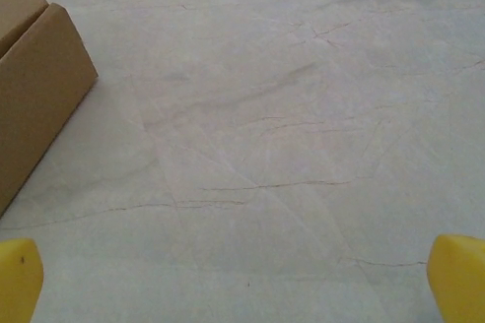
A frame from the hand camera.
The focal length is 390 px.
Q: how far are the fingertips from the box at <6, 70>?
12.5 cm
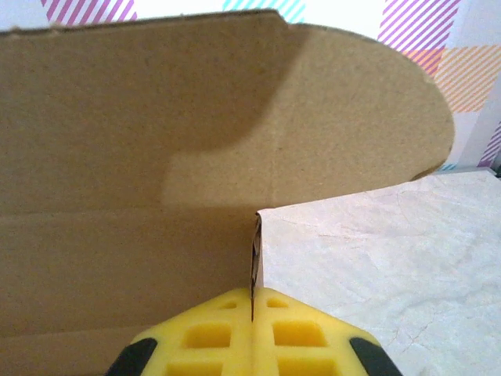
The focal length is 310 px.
Q: how far are the fingertips from the cardboard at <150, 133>?
5.8 cm
